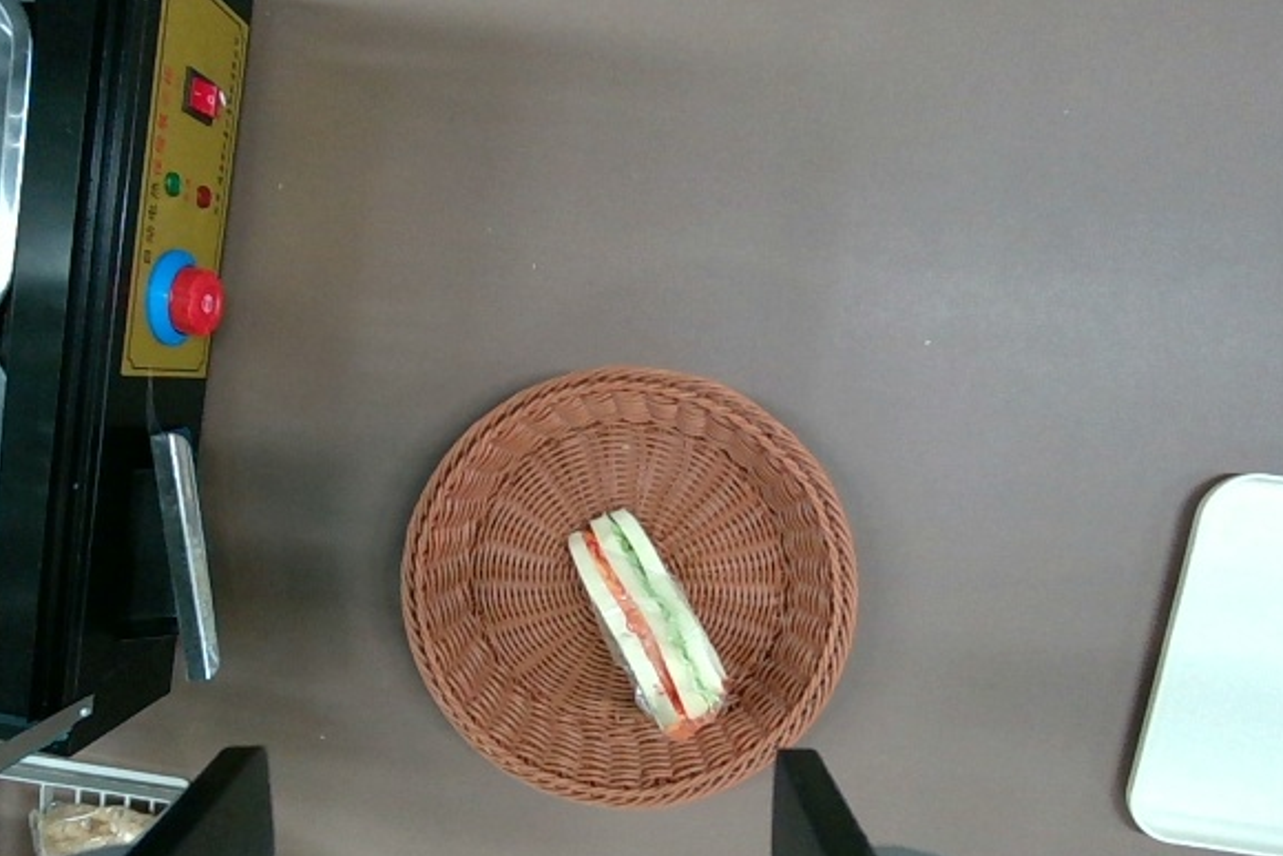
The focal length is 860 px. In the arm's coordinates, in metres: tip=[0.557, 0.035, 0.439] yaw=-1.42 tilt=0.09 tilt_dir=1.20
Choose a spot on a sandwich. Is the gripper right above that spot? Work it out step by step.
Sandwich: pixel (658, 640)
Spot straight below the gripper: (620, 488)
Gap right in the image ≈ 0.024 m
Gap up in the image ≈ -0.082 m
Image right, in the arm's axes = (cos(yaw), sin(yaw)) = (cos(-1.42), sin(-1.42)) = (0.150, -0.989)
Image up, in the arm's axes = (-sin(yaw), cos(yaw)) = (0.989, 0.150)
Move = gap right * image right + gap up * image up = 0.024 * (0.150, -0.989) + (-0.082) * (0.989, 0.150) = (-0.077, -0.036) m
Goal = tip + move = (0.557, 0.035) + (-0.077, -0.036) = (0.480, -0.001) m
Distance to move = sqrt((-0.077)^2 + (-0.036)^2) = 0.085 m
Lined up (within 0.02 m)? 0.085 >= 0.02, so no
